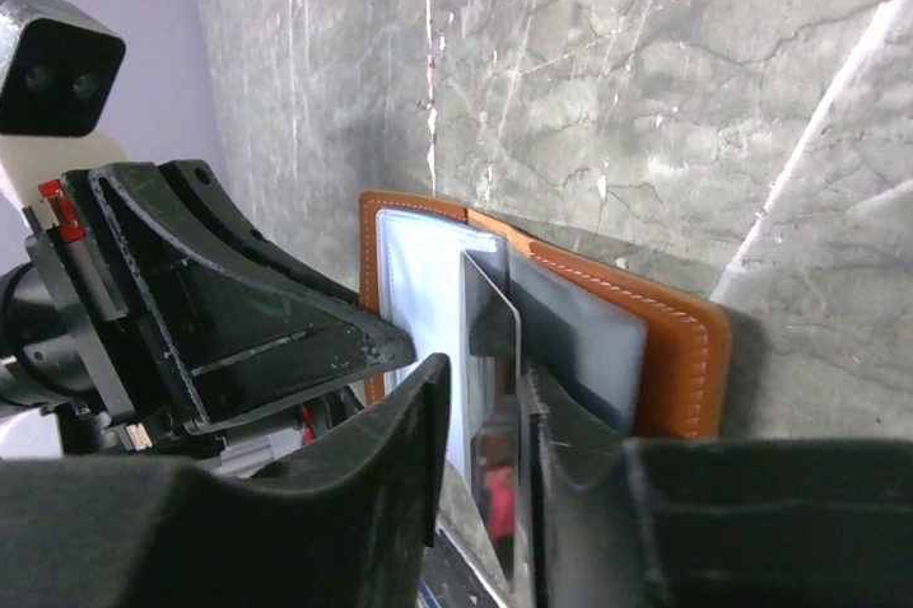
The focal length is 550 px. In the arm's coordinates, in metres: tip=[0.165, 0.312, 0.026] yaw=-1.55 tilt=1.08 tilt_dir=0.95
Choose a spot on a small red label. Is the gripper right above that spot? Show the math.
Small red label: pixel (70, 232)
Spot straight below the gripper: (510, 362)
Error right in the picture: about -0.112 m
Error up in the picture: about 0.029 m
Picture right, in the arm's axes = (cos(yaw), sin(yaw)) = (cos(-1.55), sin(-1.55)) = (0.021, -1.000)
Picture up, in the arm's axes = (-sin(yaw), cos(yaw)) = (1.000, 0.021)
Move = error right * picture right + error up * picture up = -0.112 * (0.021, -1.000) + 0.029 * (1.000, 0.021) = (0.027, 0.113) m
New position = tip + move = (0.165, 0.312) + (0.027, 0.113) = (0.192, 0.425) m
Distance to move = sqrt(0.027^2 + 0.113^2) = 0.116 m
Lined up (within 0.02 m)? 0.116 >= 0.02, so no
